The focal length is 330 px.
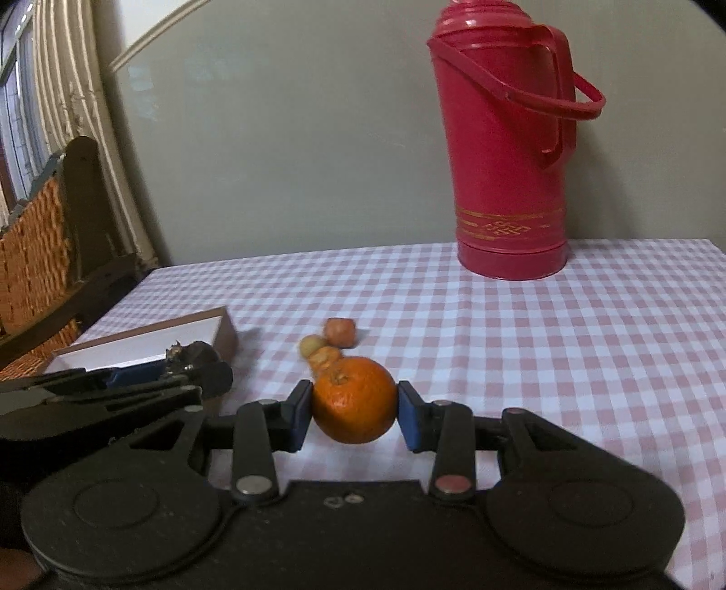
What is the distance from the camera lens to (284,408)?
0.105 m

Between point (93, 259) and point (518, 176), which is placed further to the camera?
point (93, 259)

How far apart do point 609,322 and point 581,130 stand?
0.959 ft

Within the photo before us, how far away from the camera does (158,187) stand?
2.149ft

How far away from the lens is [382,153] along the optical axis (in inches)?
18.89

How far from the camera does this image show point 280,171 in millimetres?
548

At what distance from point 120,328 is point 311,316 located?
37.0 centimetres

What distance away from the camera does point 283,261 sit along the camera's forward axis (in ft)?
1.859

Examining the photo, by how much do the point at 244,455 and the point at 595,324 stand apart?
0.328 meters

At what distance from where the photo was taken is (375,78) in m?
0.418

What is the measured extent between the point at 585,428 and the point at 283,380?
25.9cm

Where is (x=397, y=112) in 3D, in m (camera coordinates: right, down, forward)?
(0.065, -0.286, 0.437)

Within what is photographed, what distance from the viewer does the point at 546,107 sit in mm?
217

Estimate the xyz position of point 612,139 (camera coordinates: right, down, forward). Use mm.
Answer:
(377, -244, 338)

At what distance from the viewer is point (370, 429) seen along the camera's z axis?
12.2cm

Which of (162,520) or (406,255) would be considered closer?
(162,520)

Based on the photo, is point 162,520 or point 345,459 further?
point 345,459

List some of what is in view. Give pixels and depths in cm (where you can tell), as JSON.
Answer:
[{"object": "wicker chair", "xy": [49, 235]}, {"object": "checked tablecloth", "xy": [544, 355], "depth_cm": 25.6}, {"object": "dark fruit", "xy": [197, 353], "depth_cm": 18.5}, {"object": "tall red thermos", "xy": [508, 150], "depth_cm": 29.5}]
